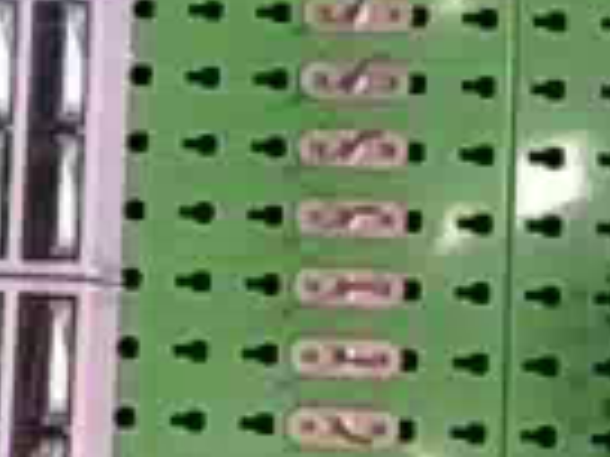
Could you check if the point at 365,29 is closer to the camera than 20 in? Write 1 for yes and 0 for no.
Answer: 0
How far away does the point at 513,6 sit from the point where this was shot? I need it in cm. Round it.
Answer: approximately 73 cm
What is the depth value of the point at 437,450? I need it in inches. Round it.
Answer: approximately 27 in
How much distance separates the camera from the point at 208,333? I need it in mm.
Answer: approximately 690 mm
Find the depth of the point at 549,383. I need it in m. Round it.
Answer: approximately 0.71 m
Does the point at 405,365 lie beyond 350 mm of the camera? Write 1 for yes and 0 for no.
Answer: 1
